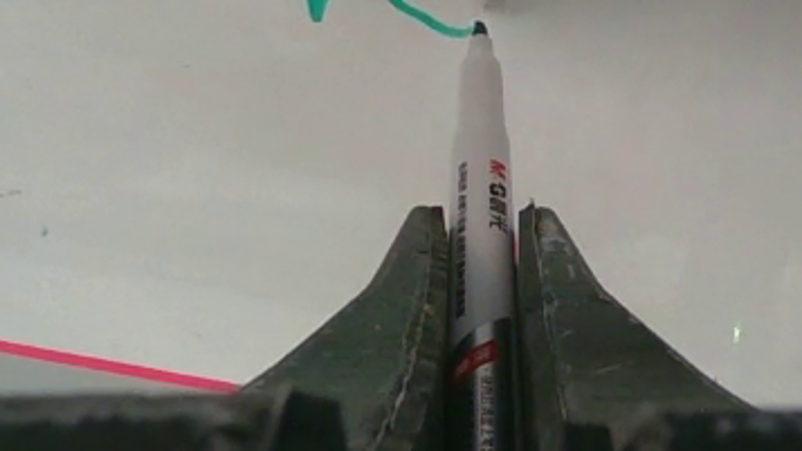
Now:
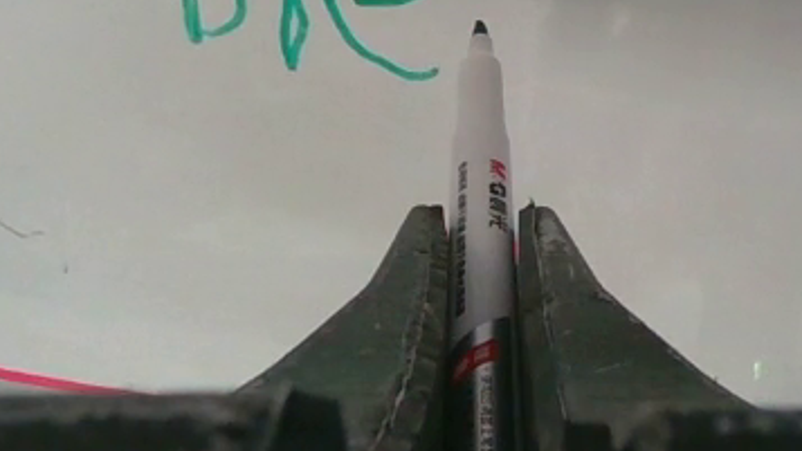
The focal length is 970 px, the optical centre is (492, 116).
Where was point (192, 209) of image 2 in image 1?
[191, 171]
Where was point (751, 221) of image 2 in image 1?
out of view
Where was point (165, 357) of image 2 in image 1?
[151, 327]
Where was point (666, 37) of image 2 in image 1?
out of view
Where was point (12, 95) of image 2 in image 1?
out of view
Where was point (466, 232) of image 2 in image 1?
on the gripper
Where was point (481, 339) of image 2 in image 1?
on the gripper
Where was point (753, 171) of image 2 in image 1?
out of view
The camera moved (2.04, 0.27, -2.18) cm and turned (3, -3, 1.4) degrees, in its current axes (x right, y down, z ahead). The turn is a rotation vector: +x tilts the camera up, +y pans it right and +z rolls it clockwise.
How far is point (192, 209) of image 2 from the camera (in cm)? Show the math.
Same point in image 1: (191, 171)
Lens distortion: small
With the camera's turn undone = (191, 171) rotated by (-3, 3, -1.4) degrees = (247, 228)
Disparity in x = 247 - 192 = 55 px
Pixels from centre = 247 - 492 = -245 px
Depth = (focal length * move right - pixels from centre * move ahead) / disparity = (970 * 2.04 - (-245) * (-2.18)) / 55 = (1978.8 - 534.1) / 55 = 1444.7 / 55 = 26.3 cm
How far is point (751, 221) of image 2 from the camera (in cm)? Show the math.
Same point in image 1: out of view, so can't triangulate
Estimated depth: about 23.8 cm
